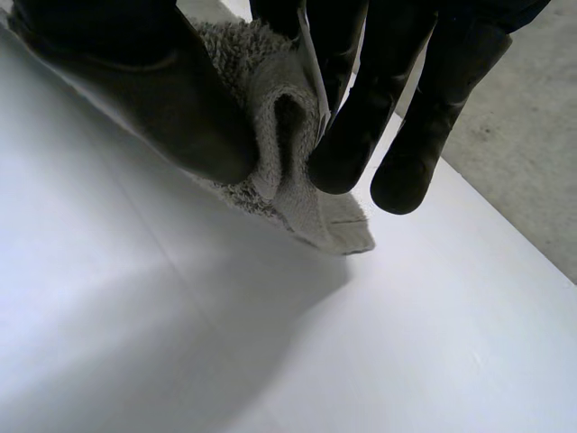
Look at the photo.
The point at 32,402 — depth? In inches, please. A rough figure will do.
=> 5
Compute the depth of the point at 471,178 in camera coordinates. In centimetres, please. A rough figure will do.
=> 60
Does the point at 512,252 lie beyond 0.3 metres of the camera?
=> Yes
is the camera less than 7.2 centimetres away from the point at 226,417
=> No
